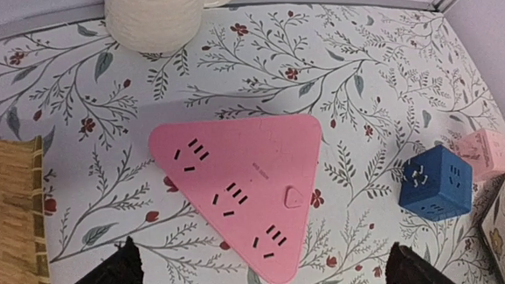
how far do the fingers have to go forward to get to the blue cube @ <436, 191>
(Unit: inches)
To be level with the blue cube @ <436, 191>, the gripper must still advance 5.1 inches.
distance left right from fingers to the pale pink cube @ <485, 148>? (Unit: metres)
The side-to-side move that centers the gripper on the pale pink cube @ <485, 148> is 0.287 metres right.
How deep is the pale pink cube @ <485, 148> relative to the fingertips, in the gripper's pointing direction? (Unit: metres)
The along-axis distance from the fingertips to the pale pink cube @ <485, 148> works out to 0.203 metres.
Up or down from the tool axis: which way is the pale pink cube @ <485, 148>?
In the gripper's frame, the vertical direction toward the pale pink cube @ <485, 148> is down.
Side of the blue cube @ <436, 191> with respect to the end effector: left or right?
Measured against the claw, the blue cube @ <436, 191> lies right.
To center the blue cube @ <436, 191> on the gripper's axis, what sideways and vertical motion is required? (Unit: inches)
To center the blue cube @ <436, 191> on the tool axis, the gripper moves 6.4 inches right and 3.3 inches down.
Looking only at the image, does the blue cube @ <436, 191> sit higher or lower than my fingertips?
In the image, the blue cube @ <436, 191> appears higher than the fingertips.
